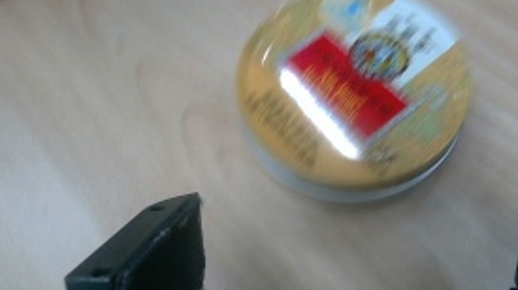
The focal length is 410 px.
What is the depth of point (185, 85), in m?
0.15
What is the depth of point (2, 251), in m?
0.13
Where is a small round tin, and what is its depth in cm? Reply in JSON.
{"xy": [355, 80], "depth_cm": 11.9}
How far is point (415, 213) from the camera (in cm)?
12.8
